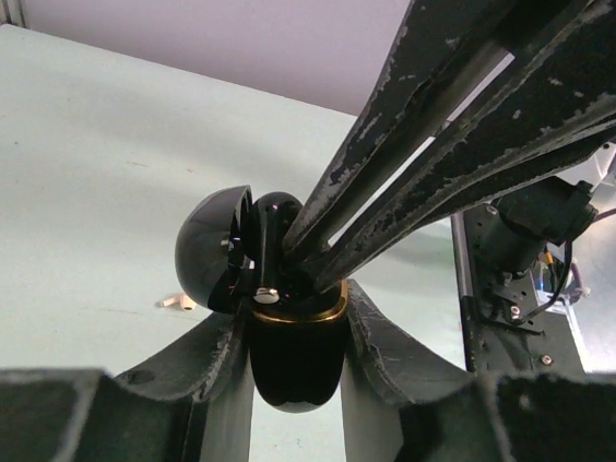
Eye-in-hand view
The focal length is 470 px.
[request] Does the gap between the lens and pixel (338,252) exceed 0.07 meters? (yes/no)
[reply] Yes
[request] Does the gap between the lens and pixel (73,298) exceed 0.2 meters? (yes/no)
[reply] Yes
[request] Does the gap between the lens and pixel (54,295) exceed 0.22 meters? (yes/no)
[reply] Yes
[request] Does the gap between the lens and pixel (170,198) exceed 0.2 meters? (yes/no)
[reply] Yes
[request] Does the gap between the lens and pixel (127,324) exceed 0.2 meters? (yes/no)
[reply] Yes
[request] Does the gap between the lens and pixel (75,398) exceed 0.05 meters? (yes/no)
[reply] No
